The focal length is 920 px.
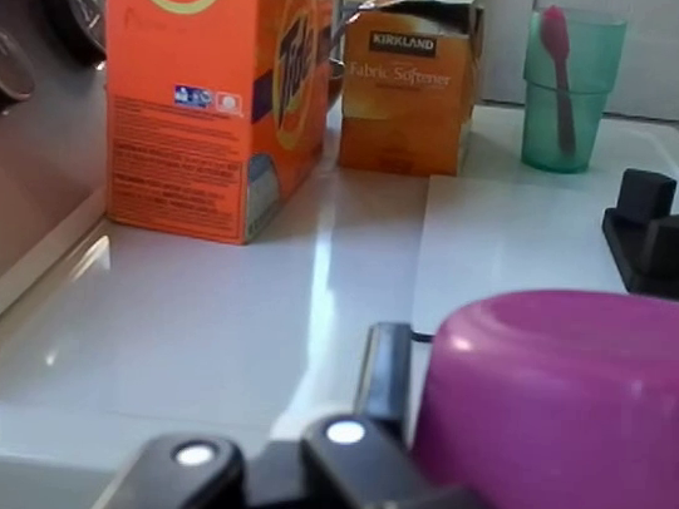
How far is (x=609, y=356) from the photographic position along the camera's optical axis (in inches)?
4.93

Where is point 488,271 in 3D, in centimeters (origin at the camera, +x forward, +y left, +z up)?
(61.2, -10.1, -1.1)

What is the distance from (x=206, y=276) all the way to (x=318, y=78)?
247 millimetres

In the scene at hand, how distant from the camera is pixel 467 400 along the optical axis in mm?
131

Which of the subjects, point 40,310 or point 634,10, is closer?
point 40,310

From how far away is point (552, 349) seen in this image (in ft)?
0.424

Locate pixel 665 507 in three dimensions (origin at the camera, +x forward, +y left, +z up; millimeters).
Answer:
(118, -43, -33)

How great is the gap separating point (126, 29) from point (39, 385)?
249mm

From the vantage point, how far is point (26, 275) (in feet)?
1.753

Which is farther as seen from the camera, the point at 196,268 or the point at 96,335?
the point at 196,268

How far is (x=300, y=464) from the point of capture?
12.3cm

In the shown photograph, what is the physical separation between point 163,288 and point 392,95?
0.307 metres

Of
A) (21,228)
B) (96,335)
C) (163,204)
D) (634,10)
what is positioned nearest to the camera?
(96,335)

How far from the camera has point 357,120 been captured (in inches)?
31.26

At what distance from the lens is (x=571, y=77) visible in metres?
0.820

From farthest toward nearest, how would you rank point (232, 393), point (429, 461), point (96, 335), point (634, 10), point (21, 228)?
point (634, 10) > point (21, 228) > point (96, 335) > point (232, 393) > point (429, 461)

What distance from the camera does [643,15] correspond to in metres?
1.196

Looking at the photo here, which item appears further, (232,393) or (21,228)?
(21,228)

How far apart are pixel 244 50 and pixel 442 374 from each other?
0.474m

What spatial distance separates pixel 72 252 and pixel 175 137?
9.9 cm

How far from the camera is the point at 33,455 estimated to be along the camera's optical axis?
40.6cm

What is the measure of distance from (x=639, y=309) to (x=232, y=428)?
0.306 metres

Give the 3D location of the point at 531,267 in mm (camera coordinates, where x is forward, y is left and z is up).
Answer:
(621, -131, -9)
